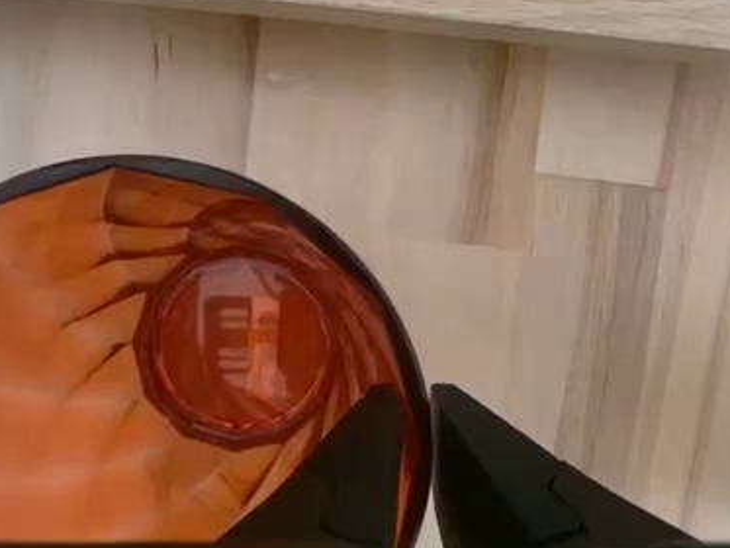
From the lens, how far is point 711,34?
169 millimetres

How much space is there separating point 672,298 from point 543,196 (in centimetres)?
5.5

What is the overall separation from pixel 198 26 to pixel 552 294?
14.0 cm

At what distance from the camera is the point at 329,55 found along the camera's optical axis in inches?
7.87

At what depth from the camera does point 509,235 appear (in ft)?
0.675

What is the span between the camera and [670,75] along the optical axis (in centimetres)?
20.5

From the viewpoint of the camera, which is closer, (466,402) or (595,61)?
(466,402)

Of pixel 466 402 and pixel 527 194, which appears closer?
pixel 466 402

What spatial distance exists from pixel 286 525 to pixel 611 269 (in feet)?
0.572

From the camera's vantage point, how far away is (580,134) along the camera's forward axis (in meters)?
0.205

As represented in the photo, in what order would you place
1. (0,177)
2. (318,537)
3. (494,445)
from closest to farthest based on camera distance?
(318,537) → (494,445) → (0,177)

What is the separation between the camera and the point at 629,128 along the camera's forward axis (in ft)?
0.673

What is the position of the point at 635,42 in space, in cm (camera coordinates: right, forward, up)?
(7.2, 17.1, 6.2)

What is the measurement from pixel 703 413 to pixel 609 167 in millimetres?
89

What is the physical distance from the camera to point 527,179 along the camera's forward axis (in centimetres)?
20.5

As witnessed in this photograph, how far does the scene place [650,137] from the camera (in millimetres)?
206

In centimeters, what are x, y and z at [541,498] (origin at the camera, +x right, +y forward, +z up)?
(1.9, 6.6, -2.4)
